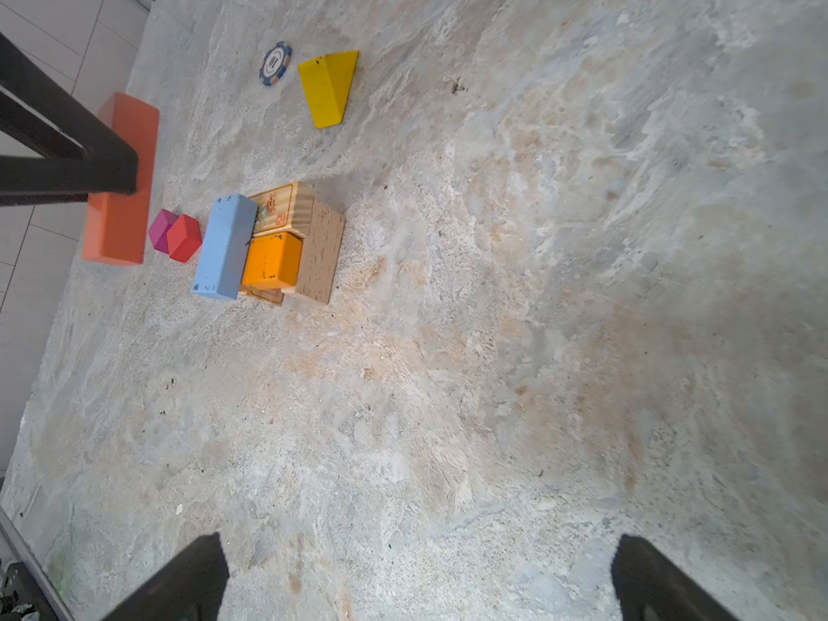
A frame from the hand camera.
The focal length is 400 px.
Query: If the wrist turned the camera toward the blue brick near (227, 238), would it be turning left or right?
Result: left
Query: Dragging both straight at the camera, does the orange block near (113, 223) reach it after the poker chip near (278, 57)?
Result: no
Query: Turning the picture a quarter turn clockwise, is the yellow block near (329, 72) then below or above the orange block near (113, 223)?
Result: below
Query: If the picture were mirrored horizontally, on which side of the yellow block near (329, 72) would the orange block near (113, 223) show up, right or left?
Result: right
